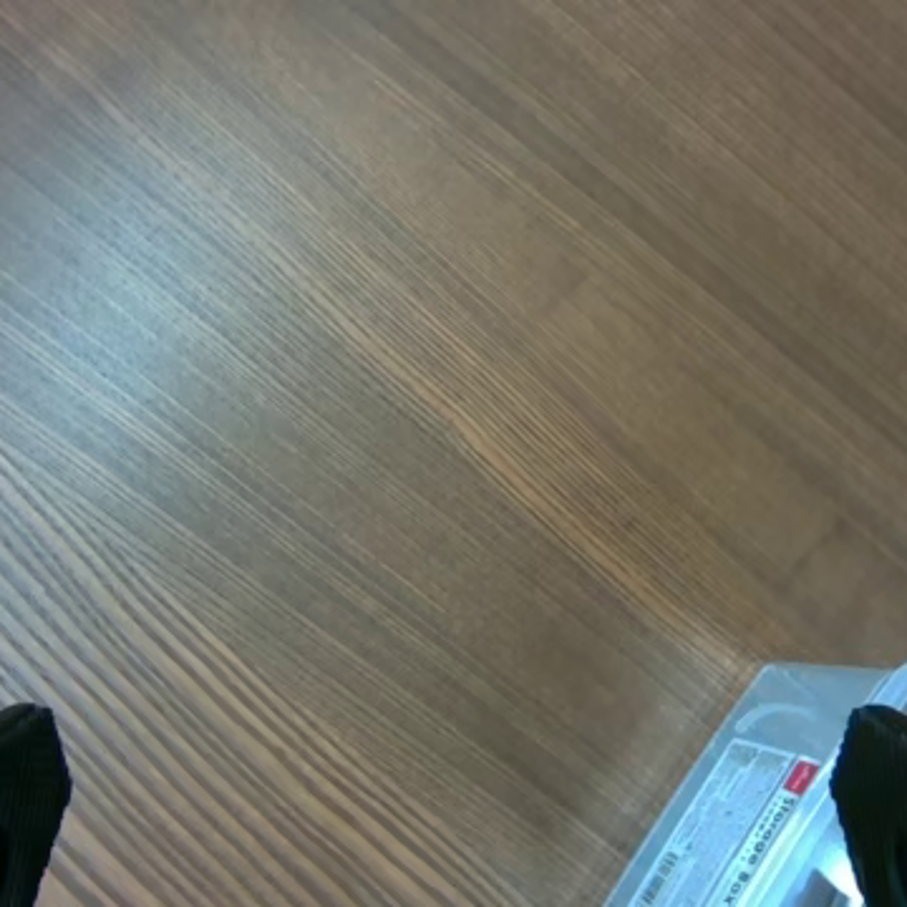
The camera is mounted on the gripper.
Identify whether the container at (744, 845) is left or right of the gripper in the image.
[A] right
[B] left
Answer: [A] right
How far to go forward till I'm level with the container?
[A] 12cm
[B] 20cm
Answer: [A] 12cm
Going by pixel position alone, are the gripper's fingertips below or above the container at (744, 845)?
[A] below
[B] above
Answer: [B] above
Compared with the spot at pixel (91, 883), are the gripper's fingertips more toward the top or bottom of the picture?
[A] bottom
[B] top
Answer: [B] top
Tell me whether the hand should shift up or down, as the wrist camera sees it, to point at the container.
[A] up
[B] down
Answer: [B] down
